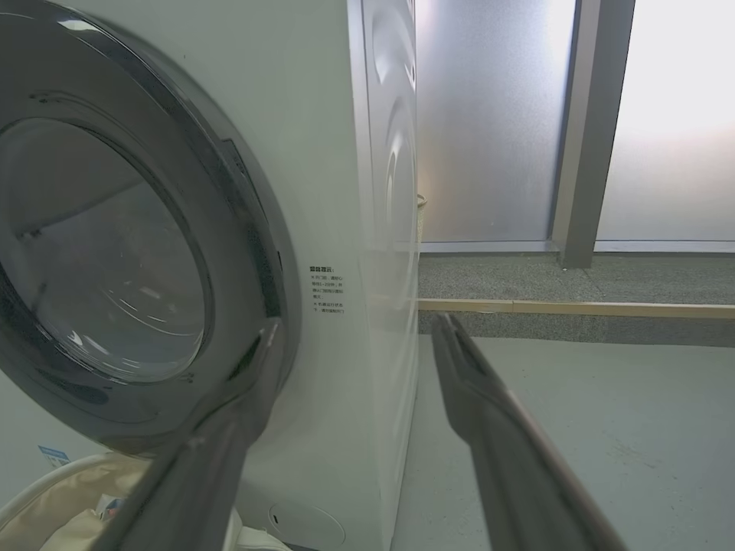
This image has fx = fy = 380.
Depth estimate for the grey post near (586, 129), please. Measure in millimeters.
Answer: 1018
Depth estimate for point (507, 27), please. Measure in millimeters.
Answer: 1035
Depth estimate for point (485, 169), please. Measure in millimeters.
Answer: 1210
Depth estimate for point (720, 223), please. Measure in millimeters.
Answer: 1147
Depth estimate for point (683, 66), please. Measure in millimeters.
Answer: 991
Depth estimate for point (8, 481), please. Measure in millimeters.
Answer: 685
